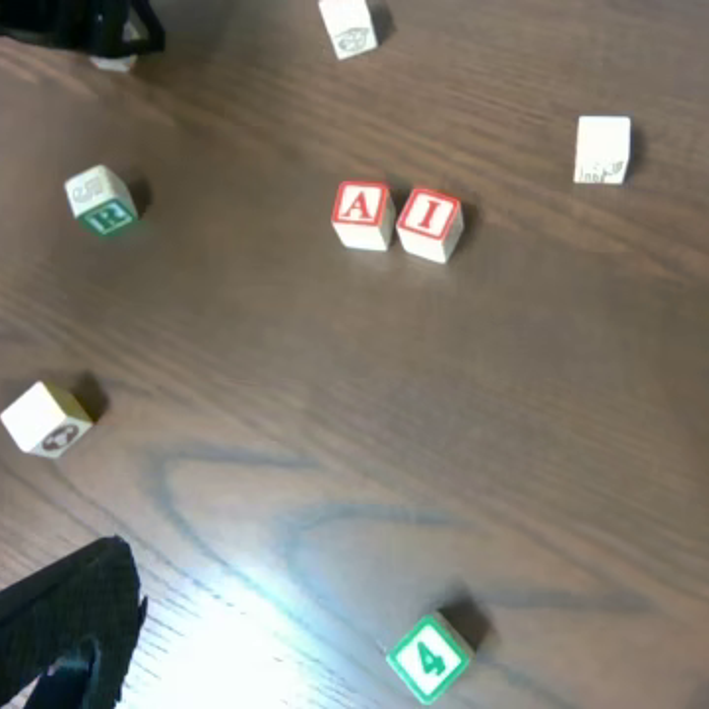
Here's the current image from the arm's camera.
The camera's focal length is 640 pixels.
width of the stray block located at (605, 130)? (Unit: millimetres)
I'd estimate 30 millimetres.

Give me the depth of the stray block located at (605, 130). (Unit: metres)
0.382 metres from the camera.

